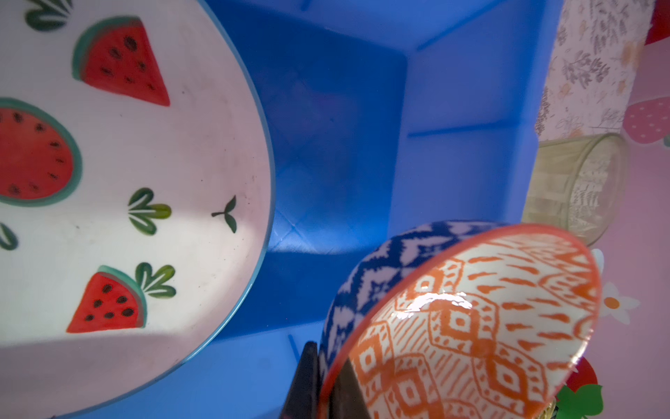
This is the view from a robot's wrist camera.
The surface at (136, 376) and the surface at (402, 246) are 15.0 cm apart.
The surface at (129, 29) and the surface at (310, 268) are 16.6 cm apart.
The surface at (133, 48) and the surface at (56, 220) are 8.2 cm apart.
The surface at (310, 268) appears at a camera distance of 19.7 cm.
